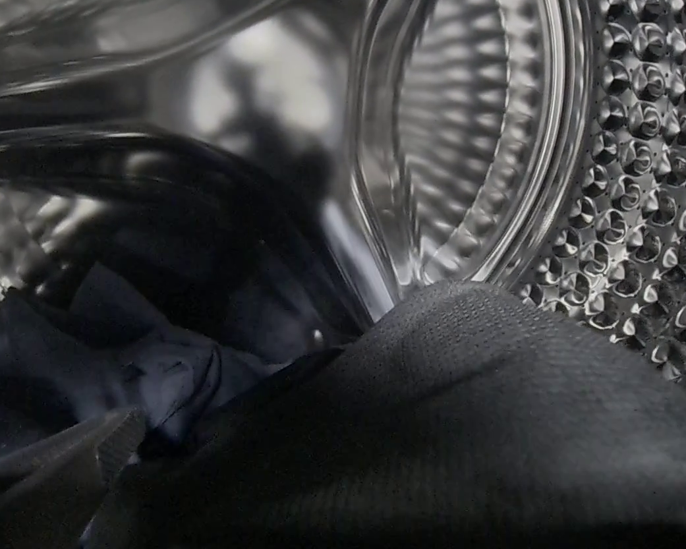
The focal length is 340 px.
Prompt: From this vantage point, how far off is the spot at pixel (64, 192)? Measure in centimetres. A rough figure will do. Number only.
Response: 17

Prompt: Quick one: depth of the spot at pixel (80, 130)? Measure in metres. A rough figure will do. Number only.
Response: 0.14

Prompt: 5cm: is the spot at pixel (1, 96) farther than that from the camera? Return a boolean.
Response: True

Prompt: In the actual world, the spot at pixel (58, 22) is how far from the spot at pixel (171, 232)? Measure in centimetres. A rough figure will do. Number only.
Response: 15

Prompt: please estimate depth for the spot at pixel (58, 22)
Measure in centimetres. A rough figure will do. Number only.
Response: 10

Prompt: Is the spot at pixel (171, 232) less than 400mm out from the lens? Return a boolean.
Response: True

